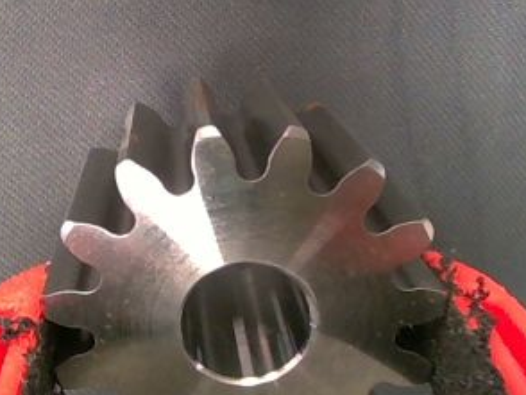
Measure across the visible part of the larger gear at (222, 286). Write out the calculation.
Actual span ~ 4.0 cm
Opposite edges: (70, 253), (402, 327)
Span in the image = sqrt((402 - 70)**2 + (327 - 253)**2) = 340 px
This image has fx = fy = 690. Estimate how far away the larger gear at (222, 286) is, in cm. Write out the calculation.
Distance = focal length * actual span / span in the image = 690 * 4.0 / 340 = 8.1 cm
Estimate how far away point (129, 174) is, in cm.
7.6
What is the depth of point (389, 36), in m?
0.14
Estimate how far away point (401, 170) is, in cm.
14.4
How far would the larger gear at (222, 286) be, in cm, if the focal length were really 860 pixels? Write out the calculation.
Distance = focal length * actual span / span in the image = 860 * 4.0 / 340 = 10.1 cm
